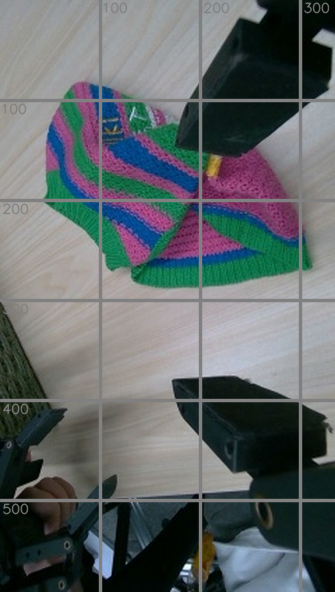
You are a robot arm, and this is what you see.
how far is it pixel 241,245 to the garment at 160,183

70 millimetres

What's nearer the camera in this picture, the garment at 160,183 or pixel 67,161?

The garment at 160,183

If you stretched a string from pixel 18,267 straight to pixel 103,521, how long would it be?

1580 millimetres

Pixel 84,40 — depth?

234 millimetres

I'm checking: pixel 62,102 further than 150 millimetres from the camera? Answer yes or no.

Yes

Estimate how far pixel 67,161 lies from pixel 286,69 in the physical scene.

189 millimetres

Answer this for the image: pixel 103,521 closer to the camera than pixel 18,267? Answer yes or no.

No

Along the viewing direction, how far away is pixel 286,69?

65 millimetres

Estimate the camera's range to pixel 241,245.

214 millimetres

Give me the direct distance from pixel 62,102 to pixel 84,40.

50 millimetres

